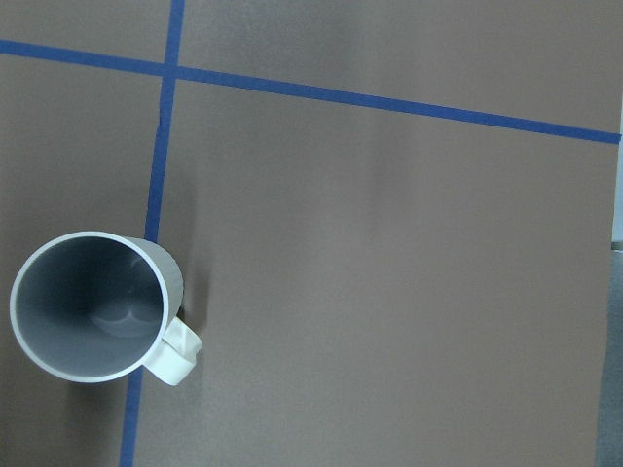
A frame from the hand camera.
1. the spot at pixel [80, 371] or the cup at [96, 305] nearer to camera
spot at pixel [80, 371]
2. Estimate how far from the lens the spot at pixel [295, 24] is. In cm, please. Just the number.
35.7
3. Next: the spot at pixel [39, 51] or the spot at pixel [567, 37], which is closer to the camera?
spot at pixel [39, 51]
